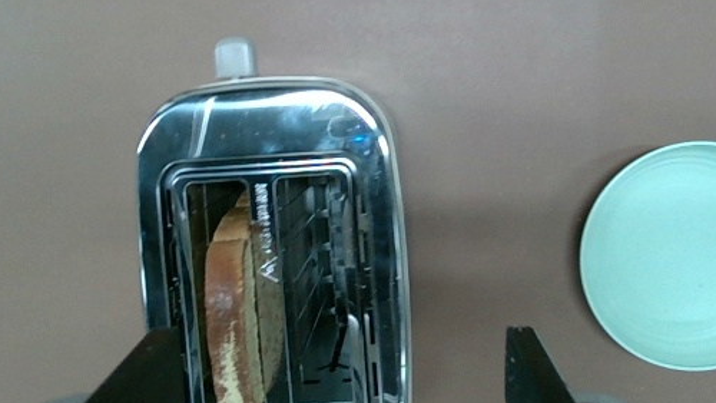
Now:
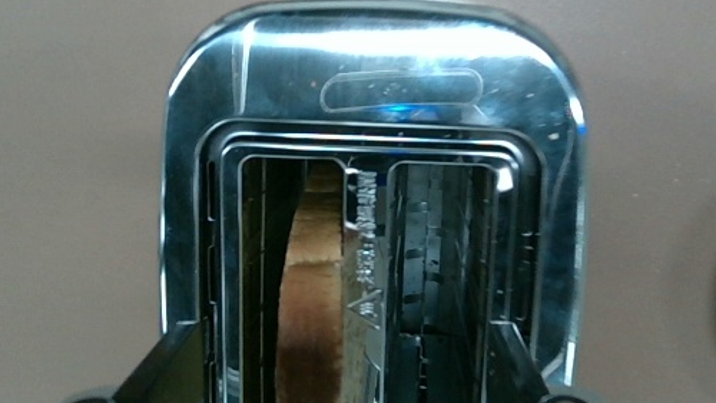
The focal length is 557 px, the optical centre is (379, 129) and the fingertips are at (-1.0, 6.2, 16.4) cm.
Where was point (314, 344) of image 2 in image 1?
[225, 280]
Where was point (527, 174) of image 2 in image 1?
[356, 177]
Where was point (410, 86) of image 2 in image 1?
[279, 131]
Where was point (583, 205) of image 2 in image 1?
[392, 192]
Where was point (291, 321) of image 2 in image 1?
[212, 269]
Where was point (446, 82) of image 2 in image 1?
[300, 127]
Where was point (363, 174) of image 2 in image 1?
[258, 186]
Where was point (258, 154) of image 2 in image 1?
[195, 181]
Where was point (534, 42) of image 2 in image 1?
[351, 97]
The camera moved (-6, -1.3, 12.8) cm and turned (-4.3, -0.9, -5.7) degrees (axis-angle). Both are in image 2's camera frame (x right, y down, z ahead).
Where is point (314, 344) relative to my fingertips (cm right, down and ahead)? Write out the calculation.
In image 1: (225, 280)
Lens distortion: small
Without the rotation = (225, 280) rotated by (4.3, 0.9, 5.7) degrees = (225, 220)
Parallax in y = 220 - 344 = -124 px
Pixels from centre = 220 - 129 = 91 px
Depth = (focal length * move down - pixels from centre * move ahead) / parallax = (557 * (-1.3) - 91 * 12.8) / (-124) = (-724.1 - 1164.8) / (-124) = -1888.9 / (-124) = 15.2 cm
Right of the camera = (x - centre x) * depth / focal length = (314 - 379) * 15.2 / 557 = -1.8 cm
Down from the camera = (y - centre y) * depth / focal length = (344 - 129) * 15.2 / 557 = 5.9 cm
From the fingertips = (right, down, depth) - fingertips = (-1.8, 5.9, 15.2) - (-1.0, 6.2, 16.4) = (-0.8, -0.3, -1.2) cm
Would the fingertips close on that exact spot? yes
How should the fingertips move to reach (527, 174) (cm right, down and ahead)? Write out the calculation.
In image 1: (356, 177)
Lens distortion: small
Without the rotation = (356, 177) rotated by (4.3, 0.9, 5.7) degrees = (362, 133)
Parallax in x = 362 - 527 = -165 px
Pixels from centre = 362 - 379 = -17 px
Depth = (focal length * move right - pixels from centre * move ahead) / parallax = (557 * (-6) - (-17) * 12.8) / (-165) = (-3342 - (-217.6)) / (-165) = -3124.4 / (-165) = 18.9 cm
Right of the camera = (x - centre x) * depth / focal length = (527 - 379) * 18.9 / 557 = 5.0 cm
Down from the camera = (y - centre y) * depth / focal length = (174 - 129) * 18.9 / 557 = 1.5 cm
From the fingertips = (right, down, depth) - fingertips = (5.0, 1.5, 18.9) - (-1.0, 6.2, 16.4) = (6.0, -4.7, 2.5) cm
Would the fingertips close on that exact spot? no
